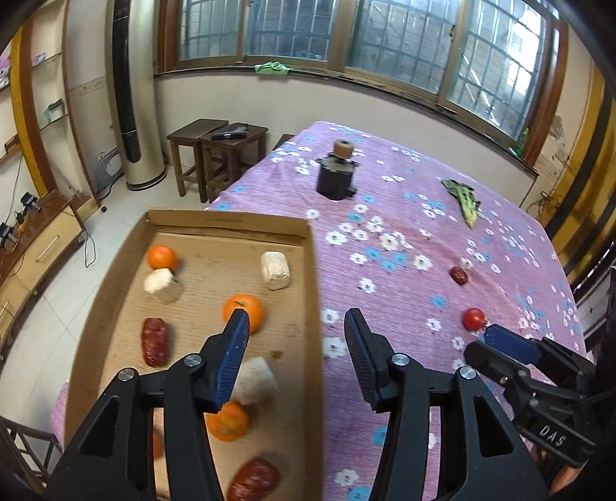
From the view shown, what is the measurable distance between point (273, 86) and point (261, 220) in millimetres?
1294

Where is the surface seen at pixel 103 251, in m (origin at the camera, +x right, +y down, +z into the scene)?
(-1.206, -0.011, 1.125)

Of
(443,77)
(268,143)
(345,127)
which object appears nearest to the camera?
(345,127)

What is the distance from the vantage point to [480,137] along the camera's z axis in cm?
90.9

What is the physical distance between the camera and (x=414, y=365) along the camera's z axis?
0.231 ft

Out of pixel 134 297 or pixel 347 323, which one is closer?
pixel 347 323

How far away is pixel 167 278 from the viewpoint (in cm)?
20.1

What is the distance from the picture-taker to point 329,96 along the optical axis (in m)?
1.10

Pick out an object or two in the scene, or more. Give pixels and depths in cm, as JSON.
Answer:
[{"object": "cardboard tray", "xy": [310, 271], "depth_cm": 23.5}, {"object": "wrinkled dark-red date", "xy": [155, 340], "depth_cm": 16.1}, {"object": "smooth round orange", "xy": [255, 310], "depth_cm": 19.4}]

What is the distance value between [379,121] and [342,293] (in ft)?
3.97

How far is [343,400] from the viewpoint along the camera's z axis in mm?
181

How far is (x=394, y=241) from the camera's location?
1.031 ft

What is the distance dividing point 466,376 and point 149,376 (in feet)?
0.38

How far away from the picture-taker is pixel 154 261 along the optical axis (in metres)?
0.21

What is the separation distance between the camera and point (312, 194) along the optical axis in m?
0.37

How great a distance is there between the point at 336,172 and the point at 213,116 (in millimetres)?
1465

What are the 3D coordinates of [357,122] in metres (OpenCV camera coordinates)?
(0.342, -0.730, 1.153)

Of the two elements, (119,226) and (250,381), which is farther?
(119,226)
